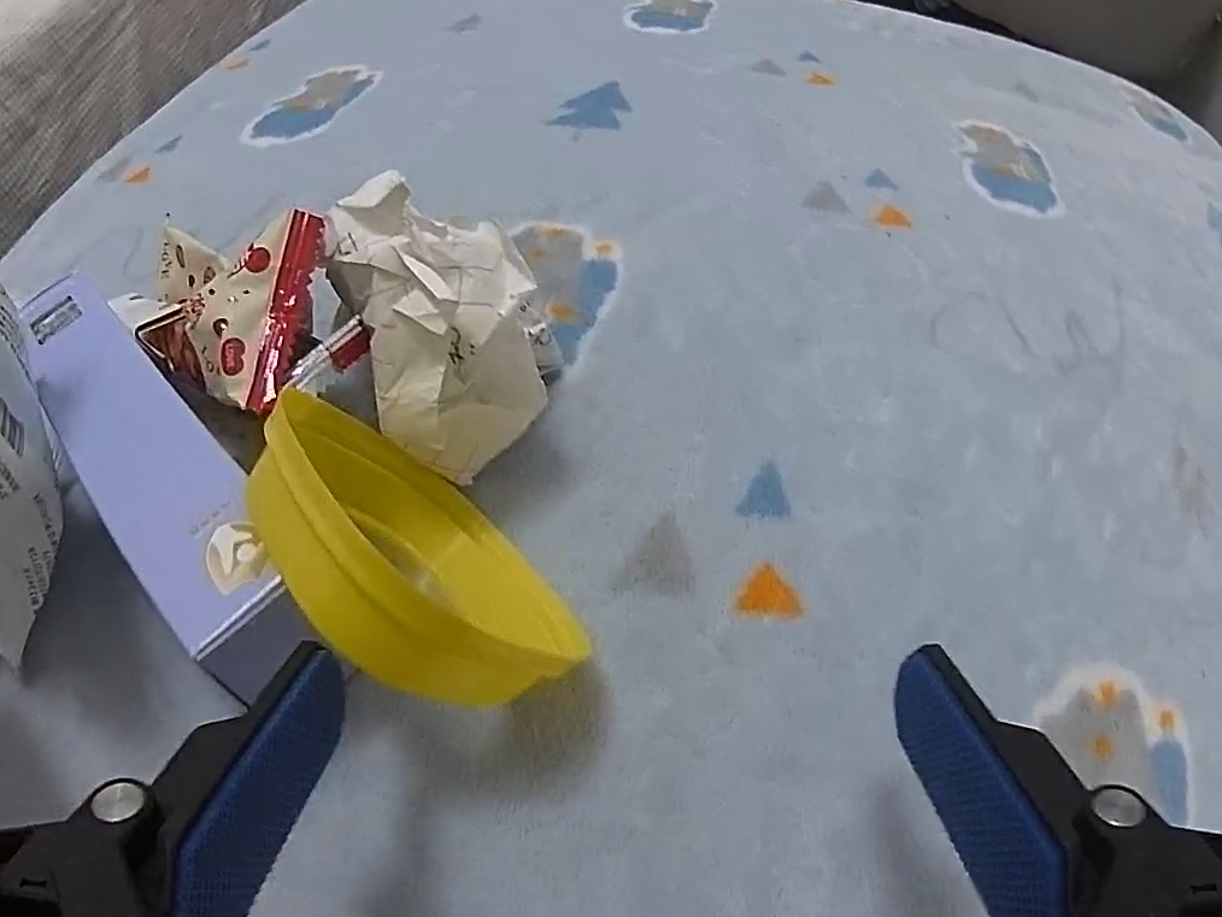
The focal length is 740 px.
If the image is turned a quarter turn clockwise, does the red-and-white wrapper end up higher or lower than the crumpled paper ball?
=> higher
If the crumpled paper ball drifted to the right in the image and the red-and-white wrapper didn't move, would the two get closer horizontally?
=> no
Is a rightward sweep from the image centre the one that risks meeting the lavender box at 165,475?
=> no
